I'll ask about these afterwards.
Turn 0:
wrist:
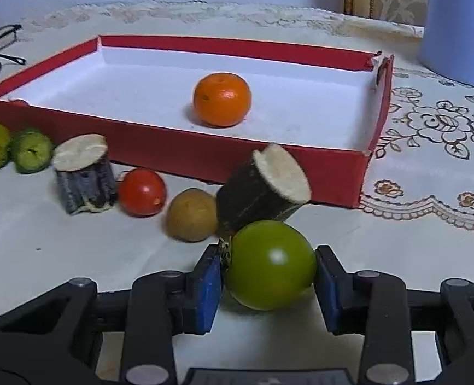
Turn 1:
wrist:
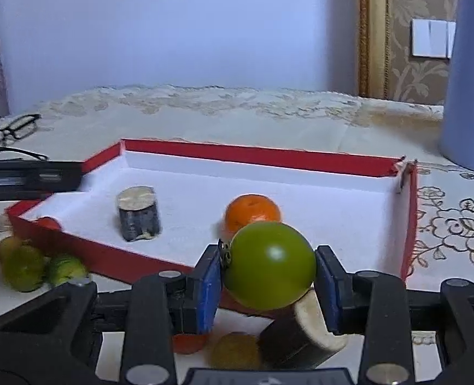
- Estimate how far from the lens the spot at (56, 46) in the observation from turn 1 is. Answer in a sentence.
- In camera coordinates, the spot at (56, 46) in the observation from turn 1 has a depth of 119.2 cm.
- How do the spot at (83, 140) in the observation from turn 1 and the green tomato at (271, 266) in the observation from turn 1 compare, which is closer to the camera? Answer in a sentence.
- Of the green tomato at (271, 266) in the observation from turn 1 and the spot at (83, 140) in the observation from turn 1, the one nearer the lens is the green tomato at (271, 266) in the observation from turn 1.
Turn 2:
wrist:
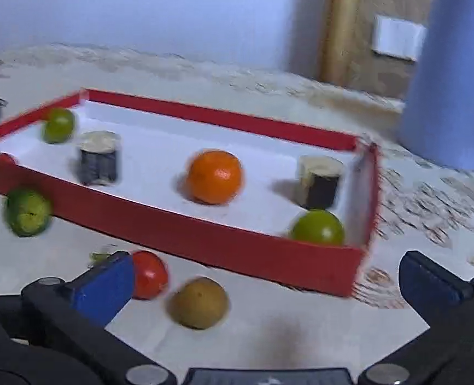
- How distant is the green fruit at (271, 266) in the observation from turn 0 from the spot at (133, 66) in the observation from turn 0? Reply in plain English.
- Straight-line distance, the spot at (133, 66) in the observation from turn 0 to the green fruit at (271, 266) in the observation from turn 0: 36.1 cm.
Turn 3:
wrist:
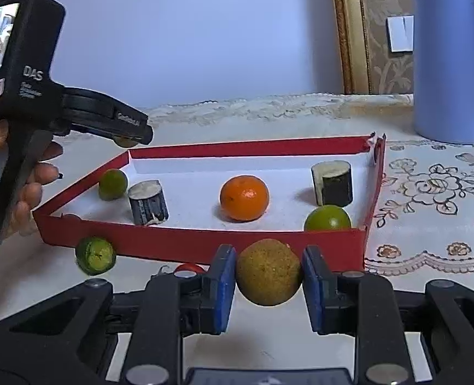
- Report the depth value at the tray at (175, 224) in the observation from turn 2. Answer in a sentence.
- The tray at (175, 224) in the observation from turn 2 lies at roughly 23.3 cm from the camera.
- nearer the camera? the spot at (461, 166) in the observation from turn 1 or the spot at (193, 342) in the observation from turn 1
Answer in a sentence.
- Comparing the spot at (461, 166) in the observation from turn 1 with the spot at (193, 342) in the observation from turn 1, the nearer to the camera is the spot at (193, 342) in the observation from turn 1.
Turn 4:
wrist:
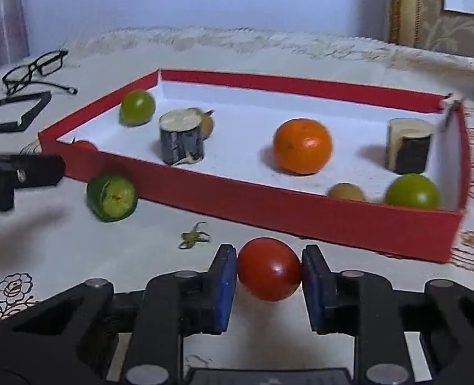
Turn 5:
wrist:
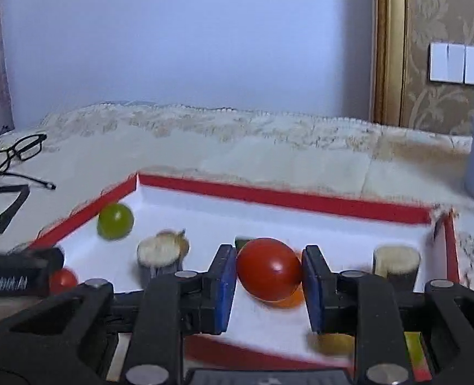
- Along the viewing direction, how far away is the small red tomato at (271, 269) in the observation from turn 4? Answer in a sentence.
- The range from the camera to the small red tomato at (271, 269) in the observation from turn 4 is 13.2 cm.
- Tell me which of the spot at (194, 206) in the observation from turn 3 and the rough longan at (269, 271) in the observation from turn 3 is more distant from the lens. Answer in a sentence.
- Seen from the camera, of the spot at (194, 206) in the observation from turn 3 and the rough longan at (269, 271) in the observation from turn 3 the further one is the spot at (194, 206) in the observation from turn 3.
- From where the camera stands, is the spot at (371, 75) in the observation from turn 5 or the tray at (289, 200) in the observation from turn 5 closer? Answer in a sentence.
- Of the two, the spot at (371, 75) in the observation from turn 5 and the tray at (289, 200) in the observation from turn 5, the one nearest the camera is the tray at (289, 200) in the observation from turn 5.
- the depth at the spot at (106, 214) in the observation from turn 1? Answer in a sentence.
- The distance between the lens and the spot at (106, 214) in the observation from turn 1 is 37.4 cm.
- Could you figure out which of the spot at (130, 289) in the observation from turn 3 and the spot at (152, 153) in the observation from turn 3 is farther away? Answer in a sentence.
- Depth comparison of the spot at (130, 289) in the observation from turn 3 and the spot at (152, 153) in the observation from turn 3: the farther is the spot at (152, 153) in the observation from turn 3.
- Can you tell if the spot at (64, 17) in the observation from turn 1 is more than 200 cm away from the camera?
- nope
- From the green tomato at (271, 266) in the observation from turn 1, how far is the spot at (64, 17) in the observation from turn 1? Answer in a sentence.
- Going straight from the green tomato at (271, 266) in the observation from turn 1 to the spot at (64, 17) in the observation from turn 1 covers 129.5 cm.
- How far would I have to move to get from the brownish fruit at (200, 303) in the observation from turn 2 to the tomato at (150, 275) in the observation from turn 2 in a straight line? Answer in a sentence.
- The brownish fruit at (200, 303) in the observation from turn 2 and the tomato at (150, 275) in the observation from turn 2 sit about 3.3 cm from each other.
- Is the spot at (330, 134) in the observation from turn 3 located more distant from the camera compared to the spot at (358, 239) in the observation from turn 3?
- yep
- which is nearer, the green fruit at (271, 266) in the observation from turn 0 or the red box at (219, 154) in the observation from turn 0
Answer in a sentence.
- The nearer to the camera, of the green fruit at (271, 266) in the observation from turn 0 and the red box at (219, 154) in the observation from turn 0, is the green fruit.
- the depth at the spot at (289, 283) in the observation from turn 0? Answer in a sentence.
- The spot at (289, 283) in the observation from turn 0 appears at a camera distance of 12.6 cm.
